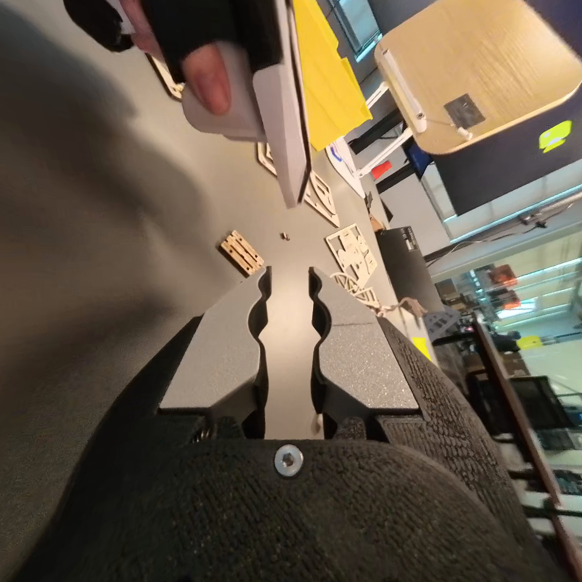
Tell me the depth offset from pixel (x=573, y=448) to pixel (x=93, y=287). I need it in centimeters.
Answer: -408.4 centimeters
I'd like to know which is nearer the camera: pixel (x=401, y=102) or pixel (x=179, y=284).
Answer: pixel (x=179, y=284)
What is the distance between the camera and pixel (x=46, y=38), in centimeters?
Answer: 13.8 centimeters
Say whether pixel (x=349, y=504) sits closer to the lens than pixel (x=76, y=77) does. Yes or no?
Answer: yes
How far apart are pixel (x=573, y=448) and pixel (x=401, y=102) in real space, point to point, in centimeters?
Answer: 669.3 centimeters
